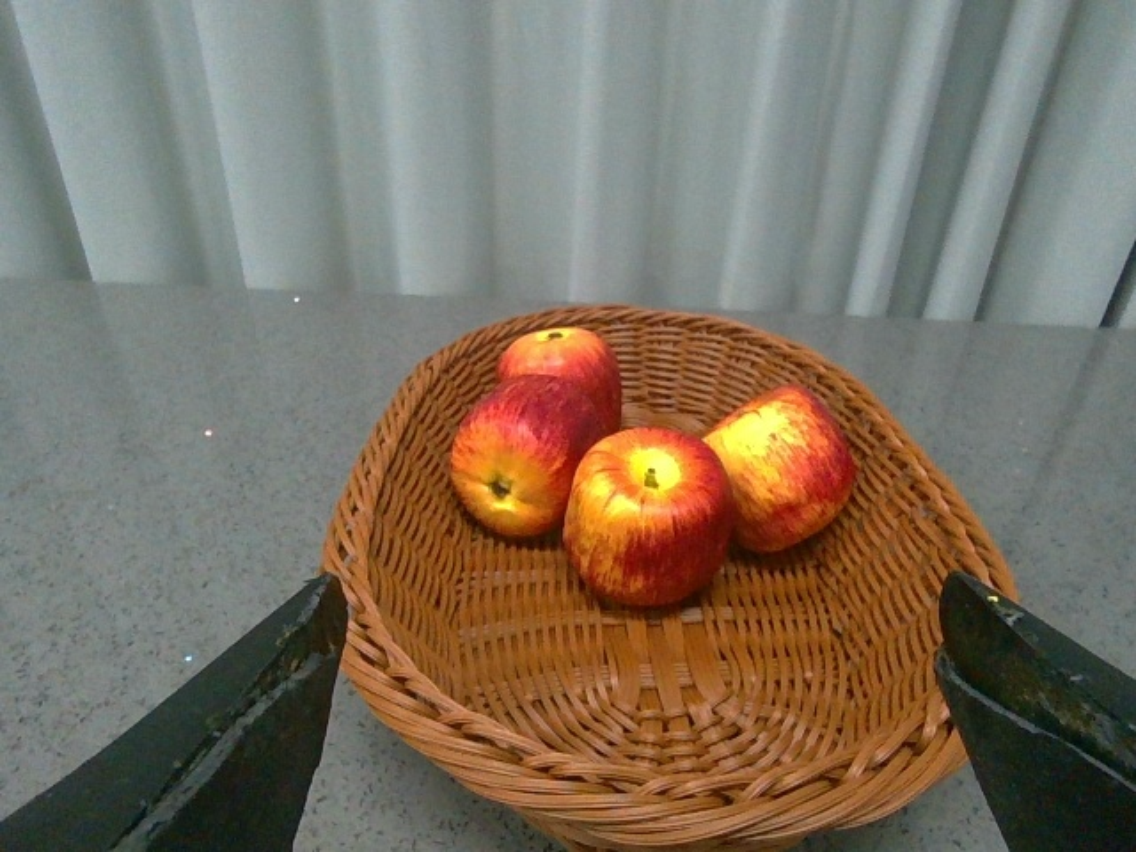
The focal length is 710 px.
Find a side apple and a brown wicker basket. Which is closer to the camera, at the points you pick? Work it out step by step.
Side apple: pixel (522, 439), depth ≈ 30.0 cm
Brown wicker basket: pixel (767, 714), depth ≈ 25.0 cm
Depths: 25.0 < 30.0
Closer: brown wicker basket
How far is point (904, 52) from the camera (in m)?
0.557
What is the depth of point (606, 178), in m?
0.617
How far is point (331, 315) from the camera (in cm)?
62.2
